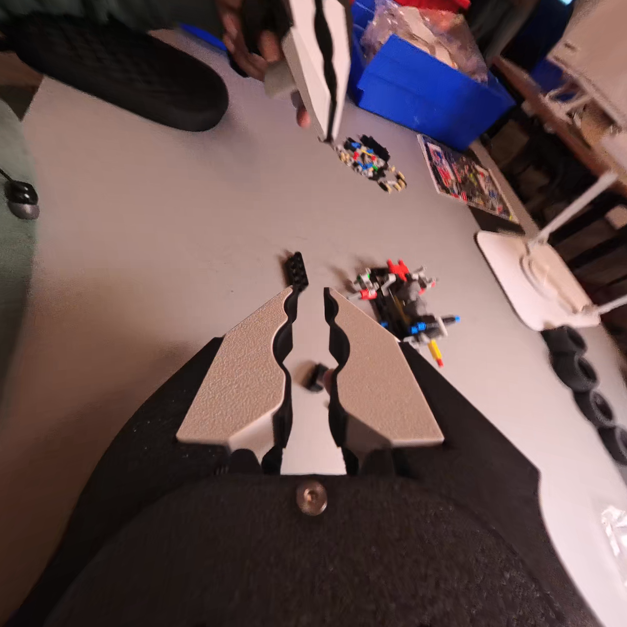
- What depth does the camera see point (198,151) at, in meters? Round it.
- 0.27 m.
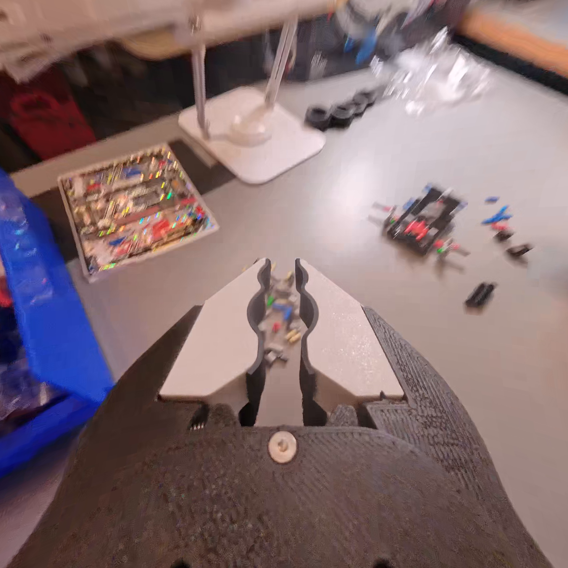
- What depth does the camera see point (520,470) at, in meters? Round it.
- 0.21 m.
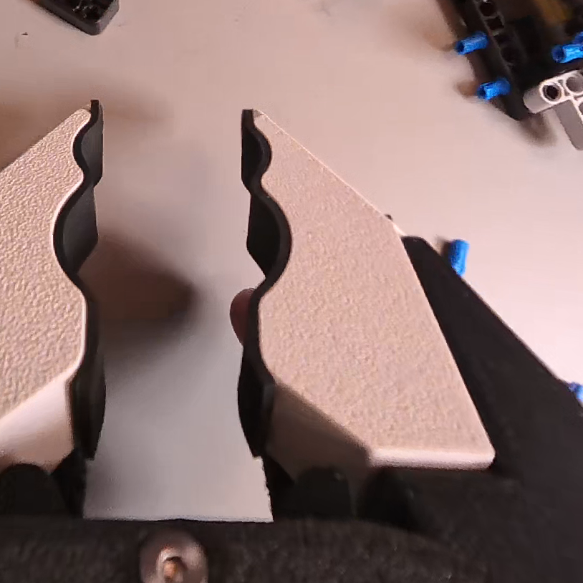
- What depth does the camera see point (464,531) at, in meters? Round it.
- 0.07 m.
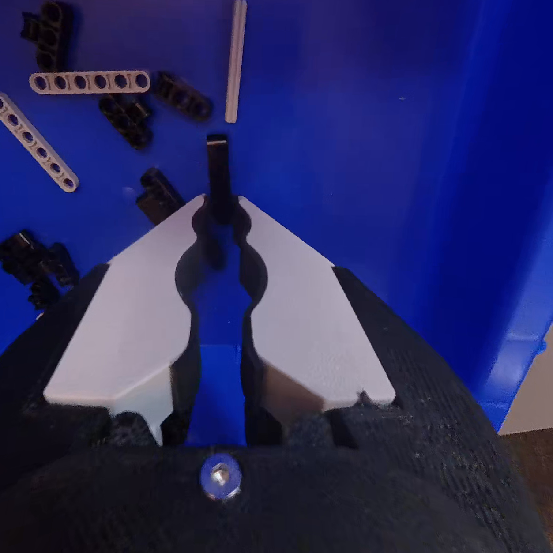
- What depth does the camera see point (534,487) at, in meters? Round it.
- 1.62 m.
